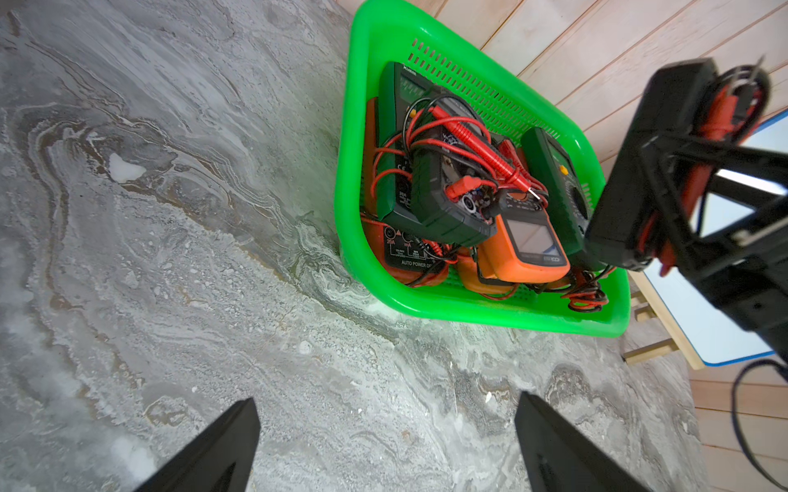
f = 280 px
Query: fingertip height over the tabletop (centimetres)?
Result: 15
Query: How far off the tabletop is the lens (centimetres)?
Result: 24
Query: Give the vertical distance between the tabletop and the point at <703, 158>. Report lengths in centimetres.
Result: 22
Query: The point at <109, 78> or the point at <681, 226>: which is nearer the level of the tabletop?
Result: point at <109, 78>
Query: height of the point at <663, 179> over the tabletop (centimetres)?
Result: 20
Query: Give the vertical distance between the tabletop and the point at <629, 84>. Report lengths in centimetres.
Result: 15
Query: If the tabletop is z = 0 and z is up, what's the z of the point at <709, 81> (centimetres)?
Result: 23
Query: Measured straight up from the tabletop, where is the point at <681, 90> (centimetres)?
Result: 22
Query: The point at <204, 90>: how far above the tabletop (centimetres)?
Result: 0
